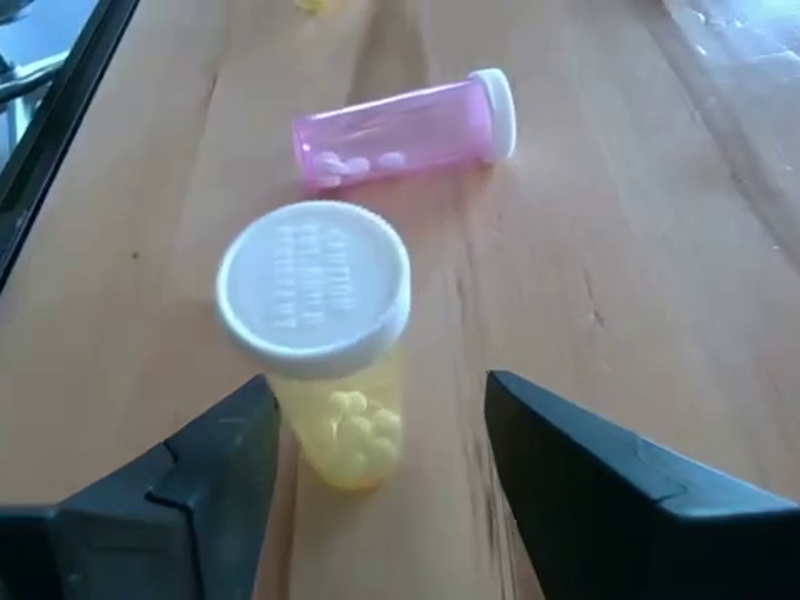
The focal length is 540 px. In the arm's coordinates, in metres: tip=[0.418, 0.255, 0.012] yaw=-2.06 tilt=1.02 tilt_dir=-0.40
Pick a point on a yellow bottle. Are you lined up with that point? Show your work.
Yellow bottle: at (317, 360)
Spot straight below the gripper: (393, 391)
Error right in the picture ≈ -0.008 m
Error up in the picture ≈ -0.017 m (measured parallel to the ground, though from here the point appears above the landing spot)
Picture right, in the arm's axes = (cos(yaw), sin(yaw)) = (cos(-2.06), sin(-2.06)) = (-0.470, -0.883)
Picture up, in the arm's axes = (-sin(yaw), cos(yaw)) = (0.883, -0.470)
Move = error right × picture right + error up × picture up = -0.008 × (-0.470, -0.883) + (-0.017) × (0.883, -0.470) = (-0.011, 0.015) m
Target = tip + move = (0.418, 0.255) + (-0.011, 0.015) = (0.407, 0.270) m
Distance to move = √((-0.011)² + 0.015²) = 0.019 m
Lined up (within 0.02 m)? 0.019 < 0.02, so yes
